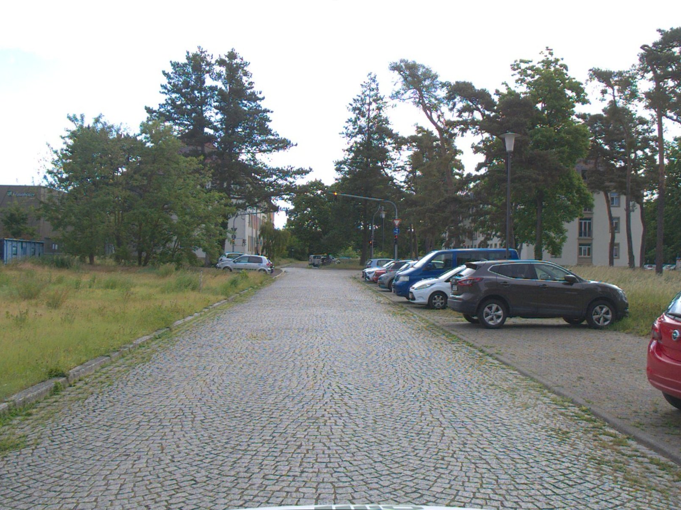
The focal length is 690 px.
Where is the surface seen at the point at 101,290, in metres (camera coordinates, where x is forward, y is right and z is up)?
(24.83, -8.67, -1.22)

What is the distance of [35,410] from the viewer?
7.27 meters

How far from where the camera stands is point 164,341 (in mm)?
12613

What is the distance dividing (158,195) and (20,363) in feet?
123

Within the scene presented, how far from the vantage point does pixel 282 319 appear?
54.8 ft

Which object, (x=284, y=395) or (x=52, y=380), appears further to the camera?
(x=52, y=380)

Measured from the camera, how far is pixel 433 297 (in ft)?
74.9

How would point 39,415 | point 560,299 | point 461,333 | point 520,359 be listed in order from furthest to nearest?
point 560,299
point 461,333
point 520,359
point 39,415

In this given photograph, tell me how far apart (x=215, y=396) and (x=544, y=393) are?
159 inches

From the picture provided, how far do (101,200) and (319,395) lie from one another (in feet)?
149

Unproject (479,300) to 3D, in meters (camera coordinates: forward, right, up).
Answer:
(16.39, 3.32, -1.03)

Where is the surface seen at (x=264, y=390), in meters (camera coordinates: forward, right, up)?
(7.82, -0.86, -1.47)

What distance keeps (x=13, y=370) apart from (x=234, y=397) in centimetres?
270

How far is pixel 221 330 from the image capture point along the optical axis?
559 inches

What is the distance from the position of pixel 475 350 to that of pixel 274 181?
5757 centimetres

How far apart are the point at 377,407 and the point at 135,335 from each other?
6756 millimetres

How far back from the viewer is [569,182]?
58026 millimetres

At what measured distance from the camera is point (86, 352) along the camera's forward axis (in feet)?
32.4

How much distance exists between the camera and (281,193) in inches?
2634

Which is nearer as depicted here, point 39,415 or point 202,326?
point 39,415

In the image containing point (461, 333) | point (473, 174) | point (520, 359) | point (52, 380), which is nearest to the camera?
point (52, 380)

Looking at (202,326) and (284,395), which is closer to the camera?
(284,395)

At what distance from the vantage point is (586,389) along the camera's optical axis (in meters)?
8.65
